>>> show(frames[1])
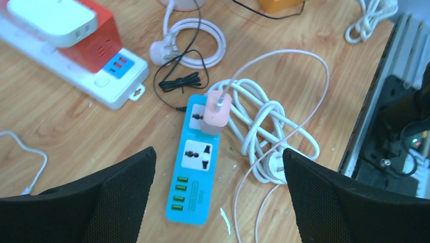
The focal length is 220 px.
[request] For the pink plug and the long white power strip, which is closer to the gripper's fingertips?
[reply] The pink plug
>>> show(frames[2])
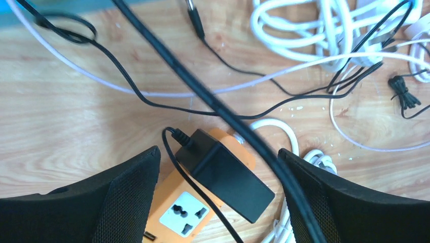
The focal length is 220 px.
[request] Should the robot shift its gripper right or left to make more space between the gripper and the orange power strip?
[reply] Right
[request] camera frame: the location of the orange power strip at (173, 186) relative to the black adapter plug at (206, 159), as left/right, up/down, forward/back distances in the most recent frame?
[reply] Left 31 mm, down 31 mm, forward 44 mm
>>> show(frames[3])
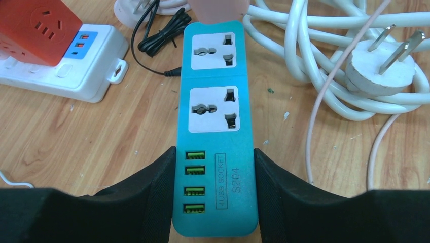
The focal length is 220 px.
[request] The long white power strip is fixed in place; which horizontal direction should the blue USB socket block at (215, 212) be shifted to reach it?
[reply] Left
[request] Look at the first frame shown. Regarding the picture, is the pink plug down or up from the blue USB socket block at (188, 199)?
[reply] Up
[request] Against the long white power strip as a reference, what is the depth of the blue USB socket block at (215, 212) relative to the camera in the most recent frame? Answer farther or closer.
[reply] Closer
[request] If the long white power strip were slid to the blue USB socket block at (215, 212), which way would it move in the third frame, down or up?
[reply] Down
